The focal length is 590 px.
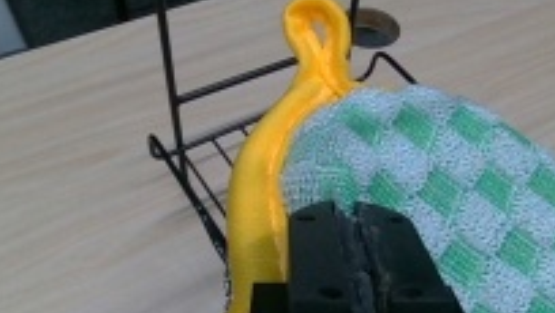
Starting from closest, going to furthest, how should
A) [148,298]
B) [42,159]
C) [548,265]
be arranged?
[548,265], [148,298], [42,159]

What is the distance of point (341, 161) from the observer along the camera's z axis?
5.56 inches

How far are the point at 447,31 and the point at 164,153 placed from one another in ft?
0.862

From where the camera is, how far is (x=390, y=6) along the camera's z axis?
46.5 centimetres

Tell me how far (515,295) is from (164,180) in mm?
243

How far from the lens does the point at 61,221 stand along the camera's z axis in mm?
321

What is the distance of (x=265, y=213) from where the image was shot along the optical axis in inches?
5.03

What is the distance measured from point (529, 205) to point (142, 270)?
8.18 inches

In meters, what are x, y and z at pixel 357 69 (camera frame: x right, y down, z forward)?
(0.056, -0.059, 0.414)

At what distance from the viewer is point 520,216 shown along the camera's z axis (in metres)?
0.149

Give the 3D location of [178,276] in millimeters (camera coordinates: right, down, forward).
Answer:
(-51, 62, 301)

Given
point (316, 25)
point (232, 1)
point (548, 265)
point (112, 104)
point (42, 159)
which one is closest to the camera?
point (548, 265)

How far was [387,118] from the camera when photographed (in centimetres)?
15.6

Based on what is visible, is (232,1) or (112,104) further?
(232,1)

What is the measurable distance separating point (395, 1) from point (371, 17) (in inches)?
1.23

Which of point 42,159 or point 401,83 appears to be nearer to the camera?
point 42,159

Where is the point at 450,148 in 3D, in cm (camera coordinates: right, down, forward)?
(4.6, -0.2, 15.6)

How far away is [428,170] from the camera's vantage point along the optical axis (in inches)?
5.88

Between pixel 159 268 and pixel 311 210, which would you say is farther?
pixel 159 268

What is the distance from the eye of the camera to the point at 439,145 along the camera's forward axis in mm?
156

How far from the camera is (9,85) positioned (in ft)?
1.279

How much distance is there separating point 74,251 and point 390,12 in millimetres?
293
